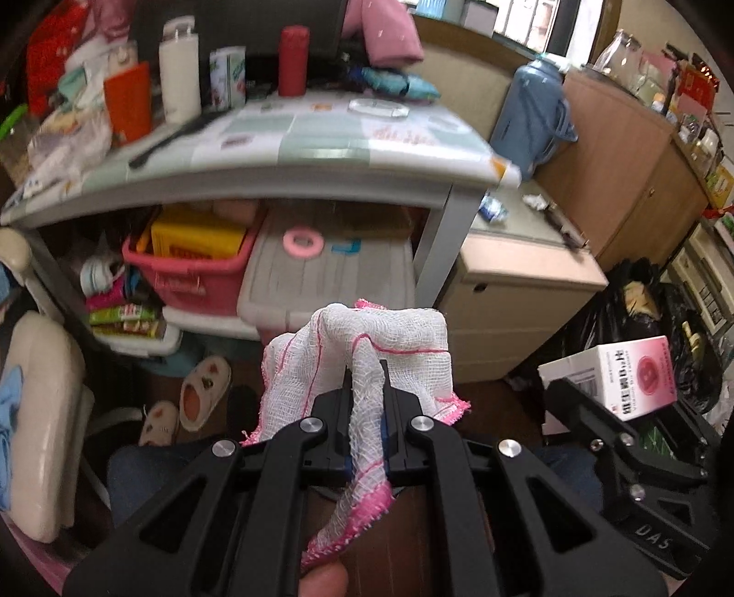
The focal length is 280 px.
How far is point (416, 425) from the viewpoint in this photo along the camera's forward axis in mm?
77

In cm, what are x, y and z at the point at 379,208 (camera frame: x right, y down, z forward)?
(2.6, -17.0, 50.7)

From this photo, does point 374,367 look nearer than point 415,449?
No

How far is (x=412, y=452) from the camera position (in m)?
0.071

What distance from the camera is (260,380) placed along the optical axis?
83.2cm

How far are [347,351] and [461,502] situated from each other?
79 millimetres

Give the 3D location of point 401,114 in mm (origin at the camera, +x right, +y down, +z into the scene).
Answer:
(60, -304, 390)

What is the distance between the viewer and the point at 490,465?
0.212ft

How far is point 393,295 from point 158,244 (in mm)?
408

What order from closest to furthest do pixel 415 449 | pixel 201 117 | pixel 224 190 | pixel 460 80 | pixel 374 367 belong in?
pixel 415 449 < pixel 374 367 < pixel 224 190 < pixel 201 117 < pixel 460 80

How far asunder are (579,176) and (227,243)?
82.2cm

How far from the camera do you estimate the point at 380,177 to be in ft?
1.005

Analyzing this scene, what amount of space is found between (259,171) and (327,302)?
0.202 meters

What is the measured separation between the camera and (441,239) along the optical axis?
1.300 feet

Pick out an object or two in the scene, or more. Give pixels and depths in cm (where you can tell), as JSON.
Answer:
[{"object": "pink basket", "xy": [192, 271], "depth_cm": 40.1}, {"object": "box", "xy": [614, 377]}]

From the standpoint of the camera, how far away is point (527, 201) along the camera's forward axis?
1.851ft

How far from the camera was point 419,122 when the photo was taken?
399mm

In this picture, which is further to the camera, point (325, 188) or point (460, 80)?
point (460, 80)
